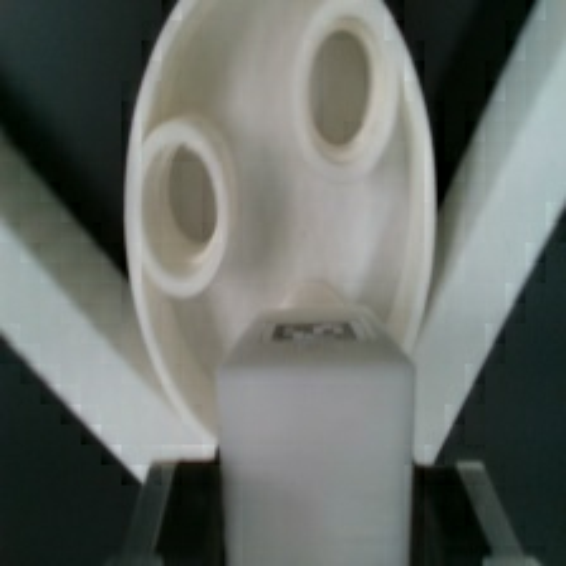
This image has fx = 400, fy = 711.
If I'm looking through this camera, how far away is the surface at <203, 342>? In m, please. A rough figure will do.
The surface at <203, 342> sits about 0.16 m away.
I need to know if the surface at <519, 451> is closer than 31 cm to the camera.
yep
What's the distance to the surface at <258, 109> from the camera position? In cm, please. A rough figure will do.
I'd say 15 cm.
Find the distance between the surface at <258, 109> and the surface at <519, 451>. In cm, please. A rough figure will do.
Approximately 14 cm.
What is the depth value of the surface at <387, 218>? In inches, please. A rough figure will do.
Roughly 6 in from the viewpoint.
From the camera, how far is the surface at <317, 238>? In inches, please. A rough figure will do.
Roughly 6 in.
